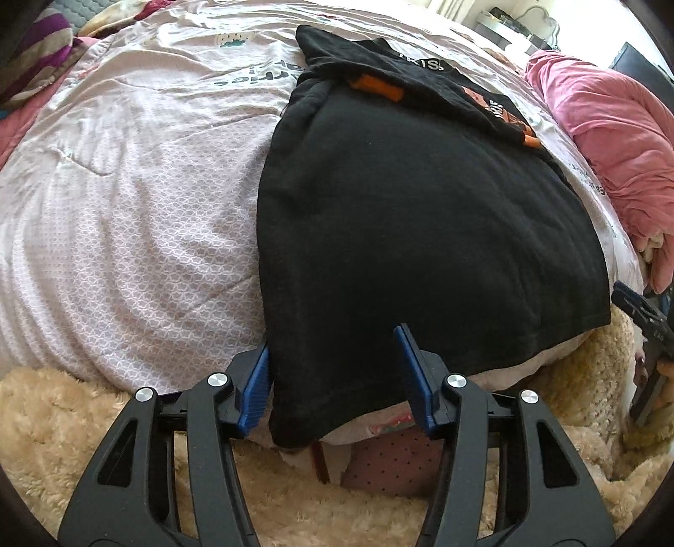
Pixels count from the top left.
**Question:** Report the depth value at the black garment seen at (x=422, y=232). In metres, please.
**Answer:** Approx. 0.147 metres.

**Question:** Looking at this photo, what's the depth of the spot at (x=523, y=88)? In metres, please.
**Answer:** Approx. 0.517 metres.

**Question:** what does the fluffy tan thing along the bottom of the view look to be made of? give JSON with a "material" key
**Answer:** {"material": "plush or faux-fur fabric"}

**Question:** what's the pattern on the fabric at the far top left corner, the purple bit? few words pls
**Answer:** purple and pale stripes

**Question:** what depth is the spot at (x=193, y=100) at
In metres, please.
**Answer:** Approx. 0.168 metres.

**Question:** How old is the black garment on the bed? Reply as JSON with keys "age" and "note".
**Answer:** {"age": null, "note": "can't tell the garment's age from a photo"}

